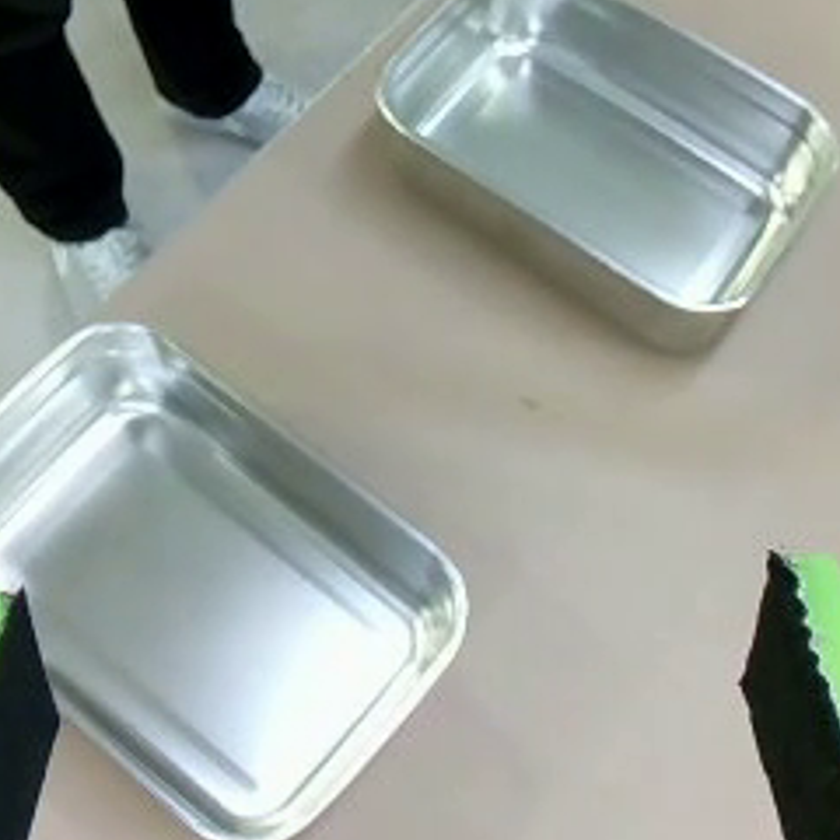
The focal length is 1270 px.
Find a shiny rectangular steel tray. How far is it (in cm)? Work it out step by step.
Pixel: (246, 621)
Edges: (1, 406), (381, 748)
Span in the image = √((381 − 1)² + (748 − 406)²) = 511 px
Physical span ≈ 18.7 cm
Distance from the camera = focal length × physical span / span in the image = 1270 × 18.7 / 511 = 46.5 cm
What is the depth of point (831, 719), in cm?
10.7
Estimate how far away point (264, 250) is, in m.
0.556
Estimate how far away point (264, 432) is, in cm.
46.5
